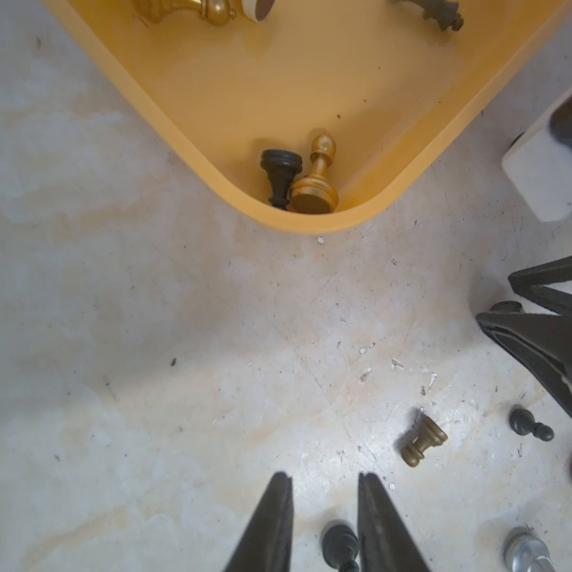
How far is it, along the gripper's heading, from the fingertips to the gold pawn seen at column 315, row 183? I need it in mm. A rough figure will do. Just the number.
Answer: 97
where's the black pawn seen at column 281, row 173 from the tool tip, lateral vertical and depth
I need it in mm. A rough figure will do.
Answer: left by 15, then up by 68, then forward by 103
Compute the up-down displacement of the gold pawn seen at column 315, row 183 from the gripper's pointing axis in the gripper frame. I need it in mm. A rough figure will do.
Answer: up by 64
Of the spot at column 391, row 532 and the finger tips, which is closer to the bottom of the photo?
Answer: the spot at column 391, row 532
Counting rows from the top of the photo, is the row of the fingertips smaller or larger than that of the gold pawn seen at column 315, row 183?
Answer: larger
